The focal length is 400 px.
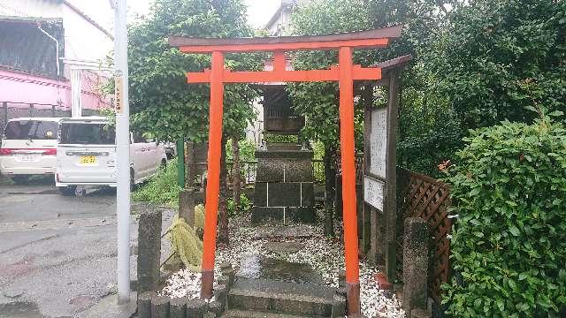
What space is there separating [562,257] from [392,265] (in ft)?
7.52

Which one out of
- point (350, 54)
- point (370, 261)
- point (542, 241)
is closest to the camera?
point (542, 241)

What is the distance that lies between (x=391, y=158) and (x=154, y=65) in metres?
4.03

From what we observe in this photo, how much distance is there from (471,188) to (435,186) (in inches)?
44.6

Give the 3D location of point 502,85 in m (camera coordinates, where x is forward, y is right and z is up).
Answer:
(5.69, 3.15, 1.06)

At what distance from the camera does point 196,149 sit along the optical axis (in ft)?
43.8

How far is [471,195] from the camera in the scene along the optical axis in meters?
3.93

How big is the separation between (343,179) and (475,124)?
9.43ft

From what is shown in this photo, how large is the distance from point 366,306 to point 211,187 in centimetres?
257

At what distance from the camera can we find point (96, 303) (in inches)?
220

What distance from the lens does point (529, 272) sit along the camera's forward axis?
3797 millimetres

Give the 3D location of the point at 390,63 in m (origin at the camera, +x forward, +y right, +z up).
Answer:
(5.27, 1.43, 1.27)

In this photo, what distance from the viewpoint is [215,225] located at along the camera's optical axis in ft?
17.8

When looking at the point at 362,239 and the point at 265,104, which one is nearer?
the point at 362,239

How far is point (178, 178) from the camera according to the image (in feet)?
43.4

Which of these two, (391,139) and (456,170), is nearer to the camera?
(456,170)

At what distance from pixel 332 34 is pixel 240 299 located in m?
3.60

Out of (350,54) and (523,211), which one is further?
(350,54)

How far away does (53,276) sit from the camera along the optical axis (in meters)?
6.72

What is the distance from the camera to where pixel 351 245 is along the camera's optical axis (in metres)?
5.02

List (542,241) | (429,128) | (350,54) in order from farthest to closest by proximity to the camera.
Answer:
1. (429,128)
2. (350,54)
3. (542,241)

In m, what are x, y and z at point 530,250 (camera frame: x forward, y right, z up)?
(3.73, 2.32, -0.86)

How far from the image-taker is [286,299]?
5.08m
